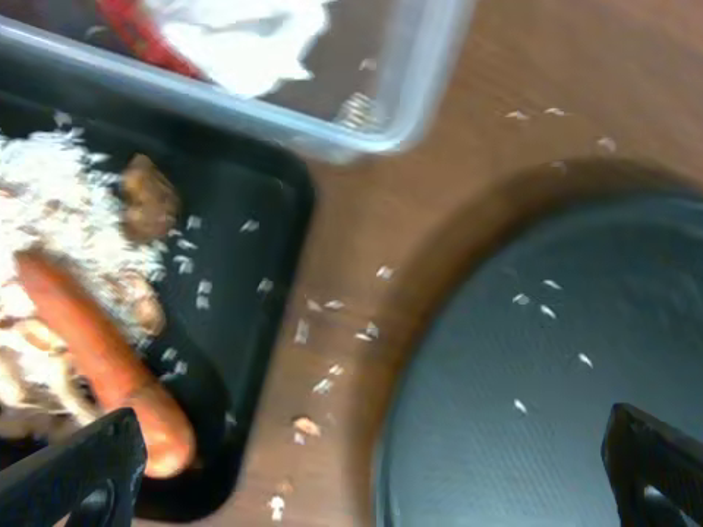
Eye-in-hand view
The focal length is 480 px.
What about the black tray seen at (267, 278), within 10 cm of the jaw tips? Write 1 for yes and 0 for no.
0
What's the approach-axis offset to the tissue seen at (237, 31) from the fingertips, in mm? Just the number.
196
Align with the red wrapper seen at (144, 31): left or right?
left
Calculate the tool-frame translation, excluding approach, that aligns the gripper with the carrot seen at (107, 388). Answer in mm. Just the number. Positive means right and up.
-130, -82
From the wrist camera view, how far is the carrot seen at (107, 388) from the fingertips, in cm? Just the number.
18.7
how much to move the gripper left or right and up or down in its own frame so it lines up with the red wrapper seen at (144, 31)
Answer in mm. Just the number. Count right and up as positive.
-121, 73
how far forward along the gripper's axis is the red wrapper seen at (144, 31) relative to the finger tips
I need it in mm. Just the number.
202
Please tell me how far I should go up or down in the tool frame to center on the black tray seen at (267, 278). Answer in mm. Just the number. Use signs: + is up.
-53
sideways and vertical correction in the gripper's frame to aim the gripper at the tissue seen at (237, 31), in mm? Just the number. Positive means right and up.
-70, 73
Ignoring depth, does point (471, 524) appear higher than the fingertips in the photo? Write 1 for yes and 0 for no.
0
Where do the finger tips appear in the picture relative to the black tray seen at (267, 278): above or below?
below
